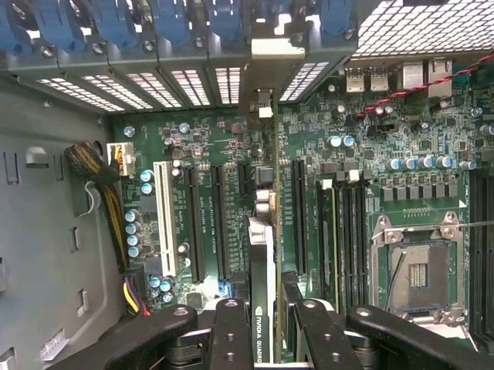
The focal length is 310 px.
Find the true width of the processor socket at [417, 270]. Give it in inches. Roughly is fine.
3 inches

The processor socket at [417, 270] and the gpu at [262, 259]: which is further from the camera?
the processor socket

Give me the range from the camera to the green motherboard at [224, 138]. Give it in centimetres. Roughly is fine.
23 centimetres

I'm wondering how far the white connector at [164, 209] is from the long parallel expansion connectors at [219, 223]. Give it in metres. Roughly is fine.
0.04 metres

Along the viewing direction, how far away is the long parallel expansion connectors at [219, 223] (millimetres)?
236 millimetres

